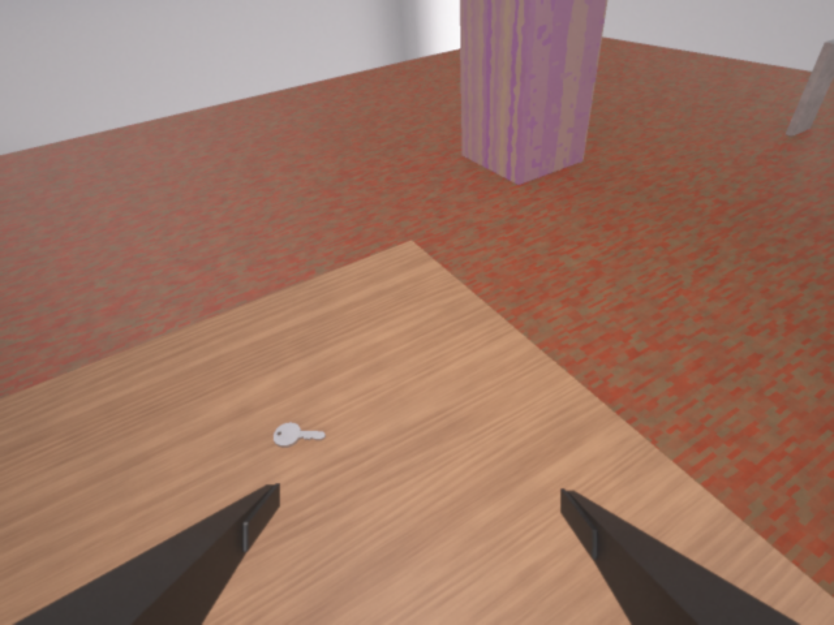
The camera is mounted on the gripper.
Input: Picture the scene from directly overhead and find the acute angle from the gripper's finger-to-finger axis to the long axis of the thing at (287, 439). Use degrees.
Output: 13
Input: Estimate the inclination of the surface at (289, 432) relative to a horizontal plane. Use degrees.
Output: 1
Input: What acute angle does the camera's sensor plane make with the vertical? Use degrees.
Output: 40
